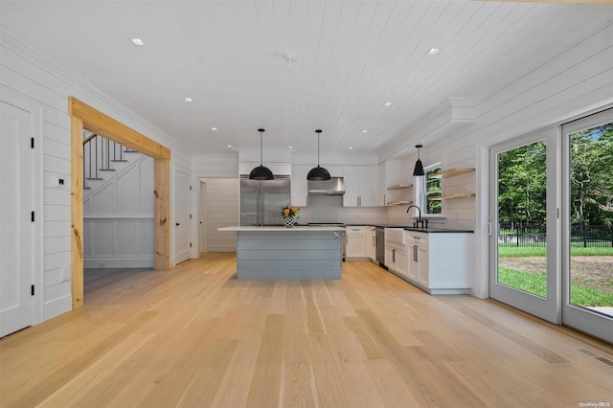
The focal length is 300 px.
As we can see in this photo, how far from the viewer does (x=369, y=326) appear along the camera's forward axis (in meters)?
3.01

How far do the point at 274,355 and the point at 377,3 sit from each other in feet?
9.48

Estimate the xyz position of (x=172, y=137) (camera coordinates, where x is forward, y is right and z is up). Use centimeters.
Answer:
(639, -289, 144)

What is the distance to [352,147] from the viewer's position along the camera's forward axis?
711 cm

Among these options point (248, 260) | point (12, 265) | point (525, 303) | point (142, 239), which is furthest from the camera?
point (142, 239)

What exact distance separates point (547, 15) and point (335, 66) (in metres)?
1.84

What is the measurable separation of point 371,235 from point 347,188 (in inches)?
54.9

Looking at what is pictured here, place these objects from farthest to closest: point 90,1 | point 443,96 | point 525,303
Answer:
point 443,96 > point 525,303 > point 90,1

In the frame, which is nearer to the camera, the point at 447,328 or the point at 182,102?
the point at 447,328

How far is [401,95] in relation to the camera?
4039 millimetres

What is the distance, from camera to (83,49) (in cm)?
296

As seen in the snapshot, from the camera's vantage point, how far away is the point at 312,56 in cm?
304

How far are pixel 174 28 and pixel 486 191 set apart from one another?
162 inches

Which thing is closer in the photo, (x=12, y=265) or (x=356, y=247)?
(x=12, y=265)

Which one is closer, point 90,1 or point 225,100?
point 90,1

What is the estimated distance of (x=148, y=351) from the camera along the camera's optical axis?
2.45 metres

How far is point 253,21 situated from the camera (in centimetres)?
249

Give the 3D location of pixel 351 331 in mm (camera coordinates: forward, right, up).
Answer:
(2857, 440, -1237)

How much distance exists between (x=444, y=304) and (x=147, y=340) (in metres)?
3.39

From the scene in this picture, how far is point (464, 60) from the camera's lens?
3084 mm

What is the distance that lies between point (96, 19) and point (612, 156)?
15.1 feet

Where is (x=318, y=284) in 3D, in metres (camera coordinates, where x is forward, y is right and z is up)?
(4.82, 0.20, -1.32)

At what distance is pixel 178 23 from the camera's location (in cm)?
252
